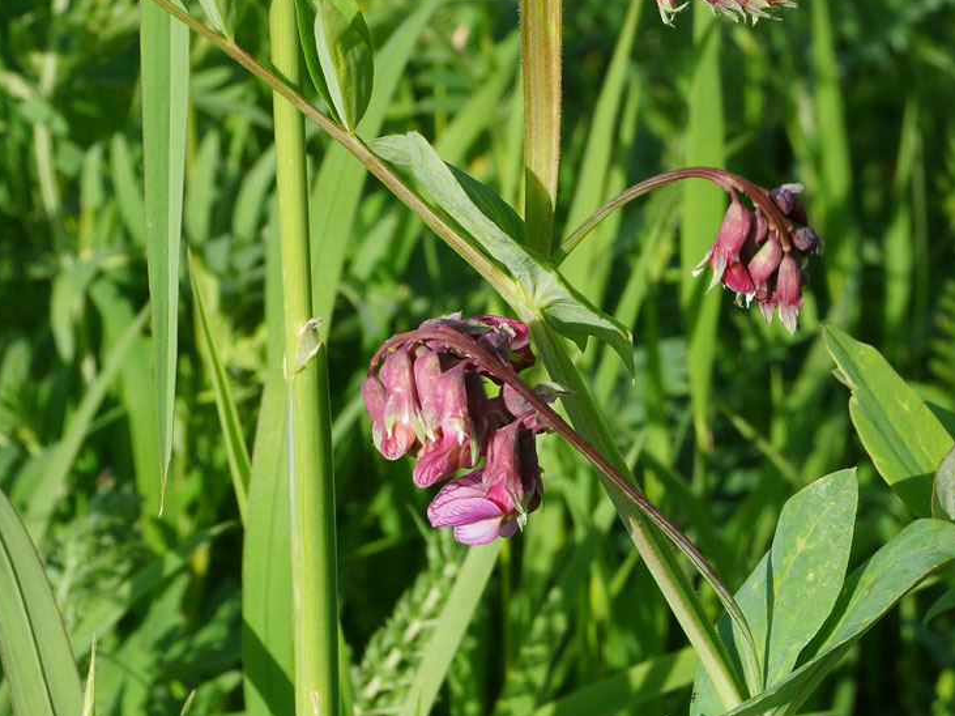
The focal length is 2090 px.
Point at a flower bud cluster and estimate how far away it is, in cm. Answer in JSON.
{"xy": [459, 425], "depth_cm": 25.8}
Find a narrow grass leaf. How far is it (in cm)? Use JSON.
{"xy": [218, 386], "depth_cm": 35.4}
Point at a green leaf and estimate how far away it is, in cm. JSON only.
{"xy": [831, 647], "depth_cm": 26.0}
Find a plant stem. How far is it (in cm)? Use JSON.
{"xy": [555, 348], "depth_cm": 27.2}
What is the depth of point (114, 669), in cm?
38.3
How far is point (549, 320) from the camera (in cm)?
27.1
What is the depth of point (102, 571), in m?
0.398
